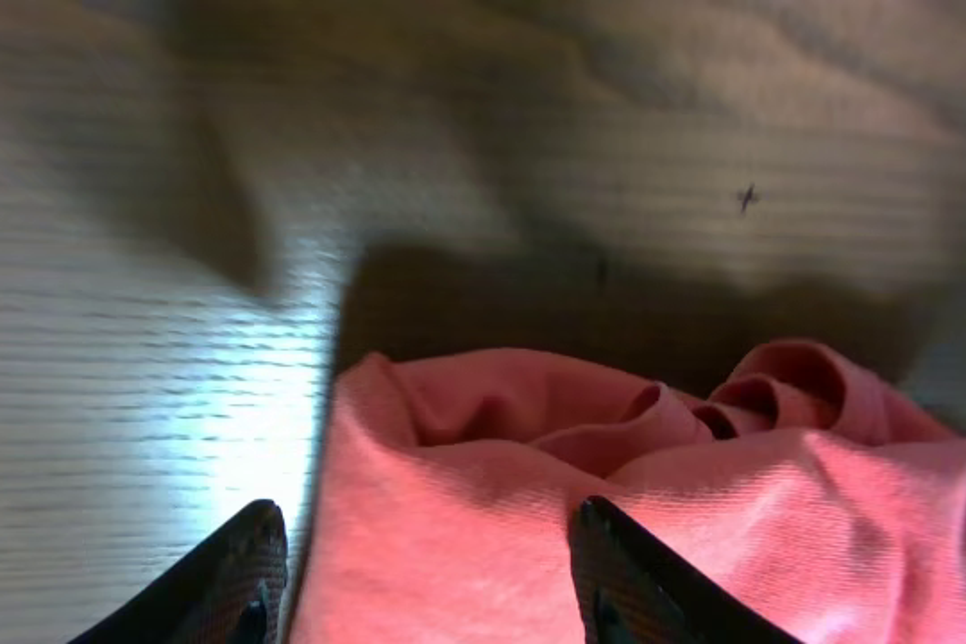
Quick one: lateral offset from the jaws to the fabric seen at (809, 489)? 2.8 inches right
